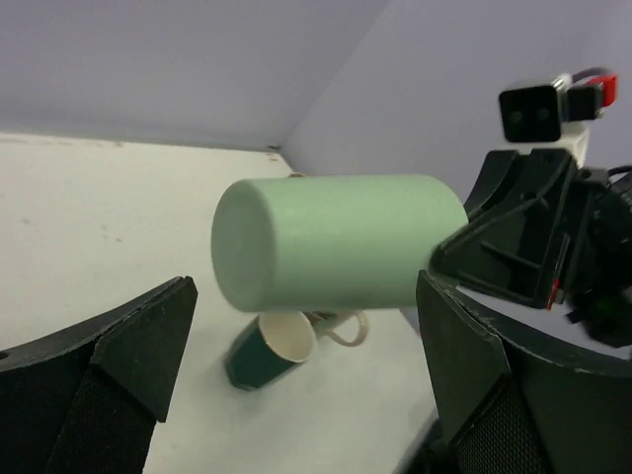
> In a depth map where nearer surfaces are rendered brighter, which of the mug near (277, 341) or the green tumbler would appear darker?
the mug
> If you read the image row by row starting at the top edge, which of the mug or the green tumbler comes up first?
the green tumbler
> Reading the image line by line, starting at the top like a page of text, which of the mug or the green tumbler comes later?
the mug
